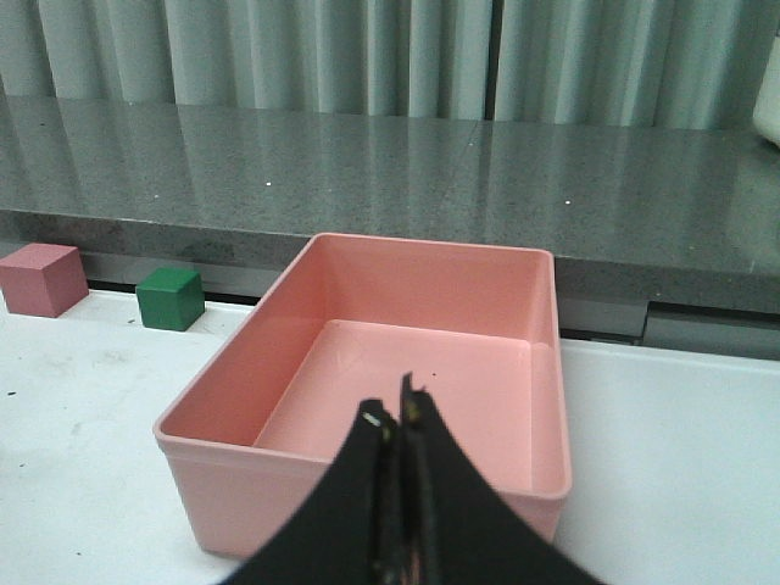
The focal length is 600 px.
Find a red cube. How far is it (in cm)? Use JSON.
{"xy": [42, 277], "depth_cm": 64.3}
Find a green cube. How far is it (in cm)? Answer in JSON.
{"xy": [172, 301], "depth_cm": 62.5}
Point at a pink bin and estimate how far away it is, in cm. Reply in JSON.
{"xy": [363, 311], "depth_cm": 63.8}
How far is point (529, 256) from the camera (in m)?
0.57
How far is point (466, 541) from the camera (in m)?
0.07
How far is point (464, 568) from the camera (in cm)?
6.3
